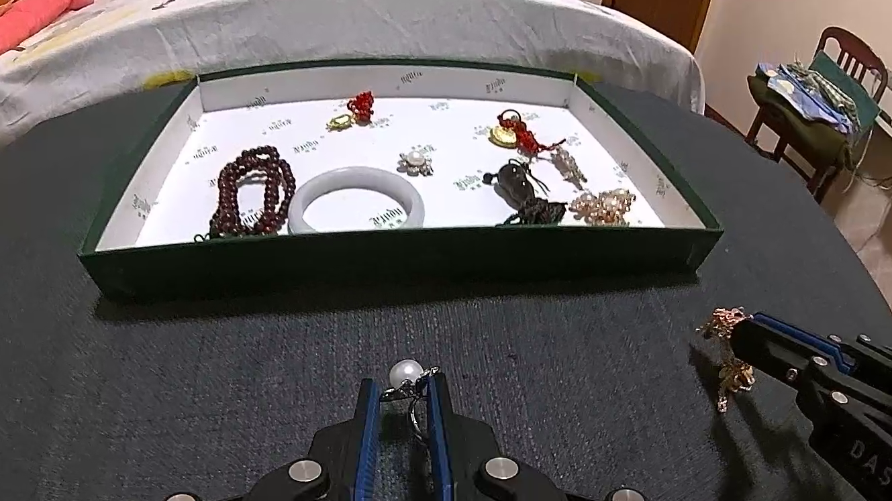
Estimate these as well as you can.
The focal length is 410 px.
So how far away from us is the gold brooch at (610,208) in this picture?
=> about 21.1 centimetres
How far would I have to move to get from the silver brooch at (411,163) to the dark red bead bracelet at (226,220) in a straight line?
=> about 11.3 centimetres
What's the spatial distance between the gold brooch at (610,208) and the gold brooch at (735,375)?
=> about 11.7 centimetres
